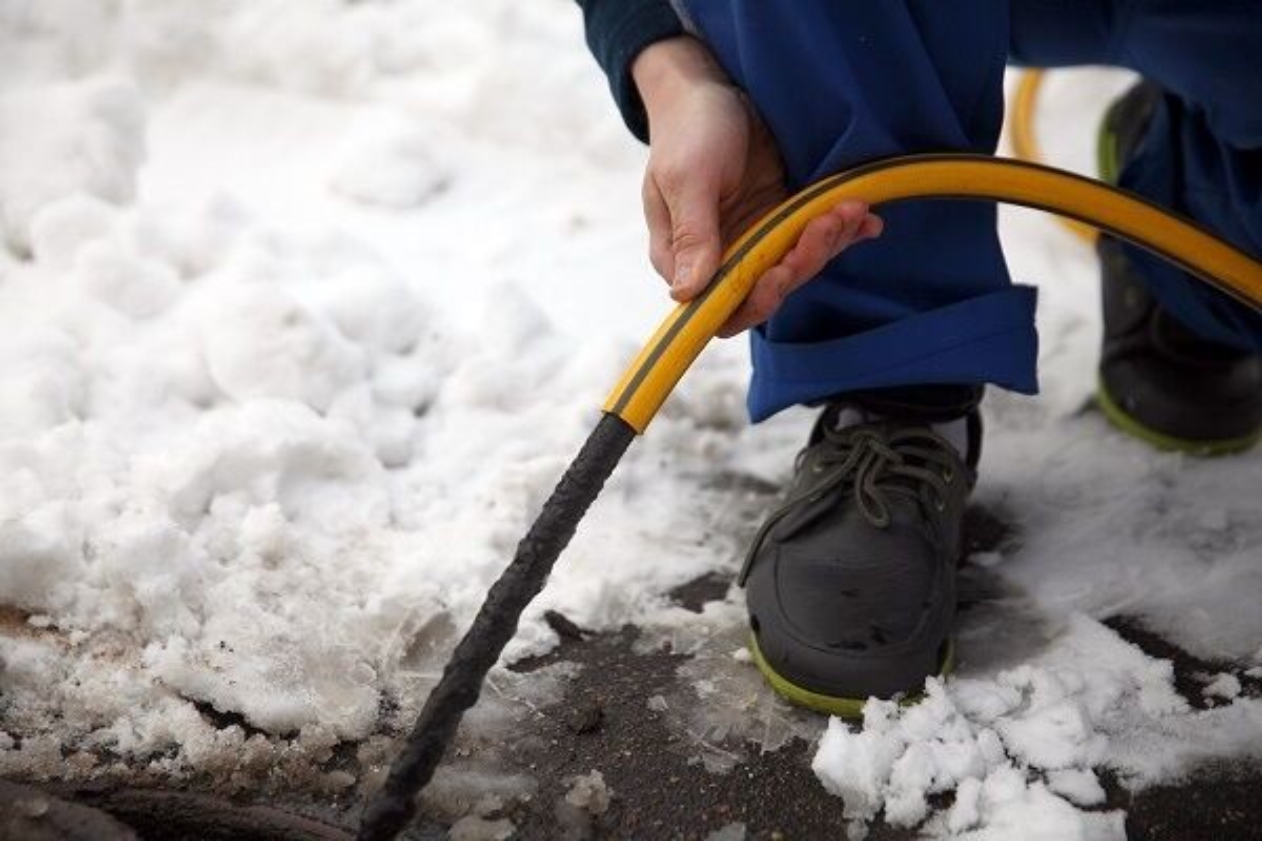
Prompt: Is the width of the dark boot at 861,564 above 30cm?
Response: No.

